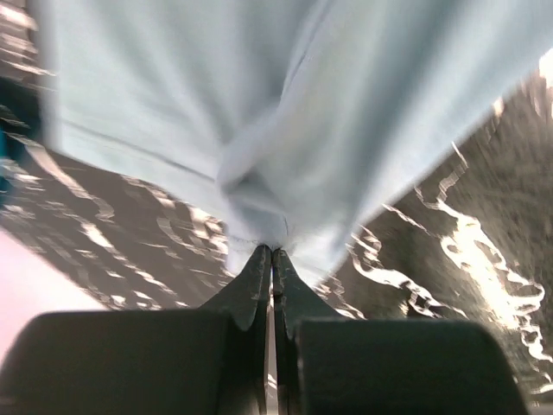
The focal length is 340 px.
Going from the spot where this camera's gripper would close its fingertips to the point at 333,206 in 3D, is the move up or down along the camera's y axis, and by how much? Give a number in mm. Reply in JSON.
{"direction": "up", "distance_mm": 22}

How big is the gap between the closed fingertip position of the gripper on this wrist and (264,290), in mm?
55

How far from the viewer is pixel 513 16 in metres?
0.118

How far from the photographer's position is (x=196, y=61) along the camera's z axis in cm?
16.0

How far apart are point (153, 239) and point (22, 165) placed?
11.4cm

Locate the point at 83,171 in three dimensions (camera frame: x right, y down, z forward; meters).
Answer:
(-0.140, -0.028, 0.241)

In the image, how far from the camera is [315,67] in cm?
14.5

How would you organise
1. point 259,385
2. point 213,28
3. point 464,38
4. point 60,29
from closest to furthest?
1. point 259,385
2. point 464,38
3. point 213,28
4. point 60,29

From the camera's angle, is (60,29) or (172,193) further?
(172,193)

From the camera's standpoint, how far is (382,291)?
0.762 feet

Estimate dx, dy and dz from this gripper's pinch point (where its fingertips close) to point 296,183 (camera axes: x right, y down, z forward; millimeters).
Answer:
(13, -34, 41)

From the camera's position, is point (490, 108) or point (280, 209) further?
point (280, 209)

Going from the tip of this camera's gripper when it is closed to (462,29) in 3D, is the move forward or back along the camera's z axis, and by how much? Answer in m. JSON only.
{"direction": "back", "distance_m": 0.025}

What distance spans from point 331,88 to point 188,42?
0.069 m

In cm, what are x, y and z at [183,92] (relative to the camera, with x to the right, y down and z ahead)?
(-4.8, -6.1, 17.2)

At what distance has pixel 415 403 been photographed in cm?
2.9

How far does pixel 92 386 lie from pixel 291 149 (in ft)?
0.511

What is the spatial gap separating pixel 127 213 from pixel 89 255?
0.320 feet

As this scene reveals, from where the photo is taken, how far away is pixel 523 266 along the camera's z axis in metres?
0.185

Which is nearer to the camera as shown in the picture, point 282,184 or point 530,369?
point 282,184

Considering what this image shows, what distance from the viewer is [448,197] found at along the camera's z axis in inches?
6.73

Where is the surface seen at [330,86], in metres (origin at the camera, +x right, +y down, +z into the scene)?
(0.024, -0.056, 0.151)

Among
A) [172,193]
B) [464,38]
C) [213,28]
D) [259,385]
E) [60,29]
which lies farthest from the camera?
[172,193]

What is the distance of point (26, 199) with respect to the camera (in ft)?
0.942

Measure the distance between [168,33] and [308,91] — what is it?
71mm

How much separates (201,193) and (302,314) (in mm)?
154

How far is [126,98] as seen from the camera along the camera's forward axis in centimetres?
18.4
